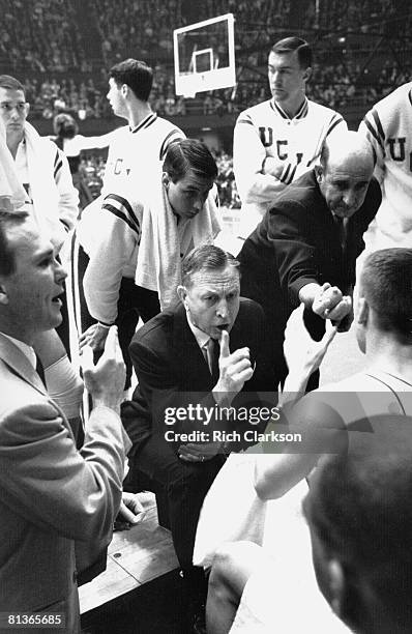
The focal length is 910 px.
1. Range to the basketball player at (x=278, y=133)?
A) 6 feet B) 14 feet C) 9 feet D) 21 feet
B
2. For this image, determine the depth of the white towel at (x=170, y=241).
A) 61 feet B) 30 feet C) 126 feet D) 14 feet
D
3. How far off is the spot at pixel (x=79, y=264) from whoever took this picture?
A) 3 feet B) 8 feet C) 16 feet D) 2 feet
C
4. What distance is the spot at pixel (x=107, y=174) from the camera at?
A) 4 feet B) 8 feet C) 15 feet
C
5. How far off is the spot at pixel (x=219, y=334) from whoever took this picture?
A) 30 feet B) 10 feet C) 21 feet D) 14 feet
D
